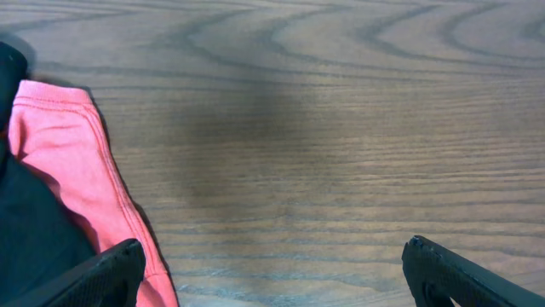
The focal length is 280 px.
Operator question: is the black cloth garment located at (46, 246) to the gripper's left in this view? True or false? true
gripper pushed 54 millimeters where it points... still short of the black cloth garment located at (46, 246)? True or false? true
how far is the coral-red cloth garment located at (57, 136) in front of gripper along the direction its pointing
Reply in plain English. 141 millimeters along the approach axis.
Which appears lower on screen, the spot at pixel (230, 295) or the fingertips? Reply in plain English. In the picture, the spot at pixel (230, 295) appears lower than the fingertips.
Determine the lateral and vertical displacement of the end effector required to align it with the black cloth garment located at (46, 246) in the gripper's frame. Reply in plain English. To center the black cloth garment located at (46, 246) on the tool axis, the gripper moves 166 millimeters to the left and 76 millimeters down.
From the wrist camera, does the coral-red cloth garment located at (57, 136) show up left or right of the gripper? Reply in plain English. It's left for the coral-red cloth garment located at (57, 136).
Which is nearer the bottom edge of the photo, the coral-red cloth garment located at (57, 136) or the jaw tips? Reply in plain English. The jaw tips are nearer the bottom of the photo than the coral-red cloth garment located at (57, 136).
